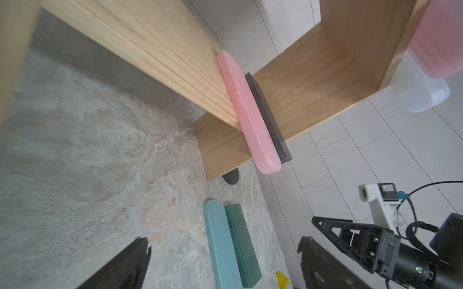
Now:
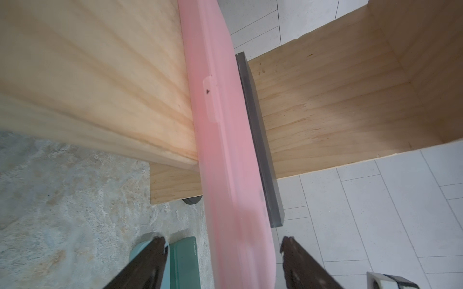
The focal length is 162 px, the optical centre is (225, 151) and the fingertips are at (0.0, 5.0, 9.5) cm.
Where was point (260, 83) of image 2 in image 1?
[264, 86]
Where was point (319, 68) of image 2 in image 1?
[298, 67]
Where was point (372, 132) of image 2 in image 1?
[336, 96]
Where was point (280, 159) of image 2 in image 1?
[285, 128]
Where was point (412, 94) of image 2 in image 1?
[356, 67]
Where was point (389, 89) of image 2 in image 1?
[342, 68]
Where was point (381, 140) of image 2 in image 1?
[342, 99]
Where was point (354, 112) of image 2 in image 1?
[323, 87]
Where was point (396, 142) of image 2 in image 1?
[351, 98]
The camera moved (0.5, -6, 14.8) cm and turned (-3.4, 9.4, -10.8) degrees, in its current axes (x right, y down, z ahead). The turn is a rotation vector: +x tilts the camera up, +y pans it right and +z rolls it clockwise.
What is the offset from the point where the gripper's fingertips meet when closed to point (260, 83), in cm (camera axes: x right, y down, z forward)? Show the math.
Match in image 1: (264, 86)
Lens distortion: small, but non-square pixels can throw off triangulation
Depth ≈ 25.5 cm
Right of the camera ≈ 5.6 cm
Down from the camera ≈ -10.1 cm
From the fingertips = (right, down, depth) - fingertips = (5.6, -10.1, 25.5) - (0.0, 5.0, 9.5) = (5.6, -15.1, 16.0) cm
Between the fingers? no
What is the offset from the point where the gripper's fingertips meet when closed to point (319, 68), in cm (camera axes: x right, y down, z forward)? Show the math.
Match in image 1: (298, 67)
Lens distortion: small
With the camera's turn undone = (298, 67) rotated by (3.4, -9.4, 10.8) degrees = (284, 73)
Parallax in x = 284 - 319 = -35 px
Pixels from centre = 284 - 225 = 59 px
Depth = (focal length * move right - pixels from centre * move ahead) / parallax = (162 * 0.5 - 59 * 14.8) / (-35) = (81 - 873.2) / (-35) = -792.2 / (-35) = 22.6 cm
Right of the camera ≈ 13.2 cm
Down from the camera ≈ -10.9 cm
From the fingertips = (right, down, depth) - fingertips = (13.2, -10.9, 22.6) - (0.0, 5.0, 9.5) = (13.2, -15.9, 13.1) cm
Between the fingers? no
